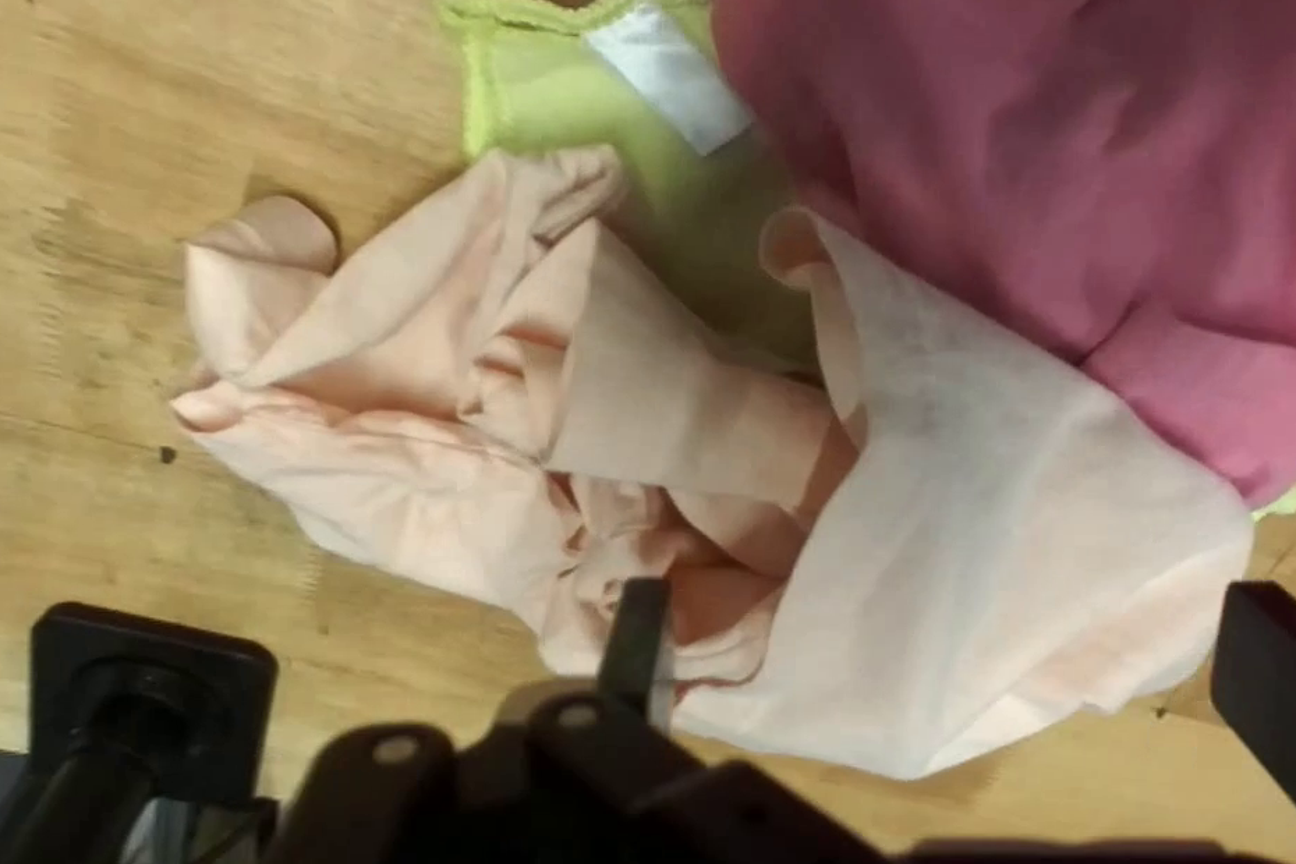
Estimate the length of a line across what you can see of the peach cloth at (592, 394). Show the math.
True span ≈ 26.0 cm
Edge pixels: (245, 210), (1149, 689)
Apparent span = √((1149 - 245)² + (689 - 210)²) = 1023 px
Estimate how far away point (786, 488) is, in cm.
22.5
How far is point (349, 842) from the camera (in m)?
0.093
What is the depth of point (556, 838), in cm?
11.3
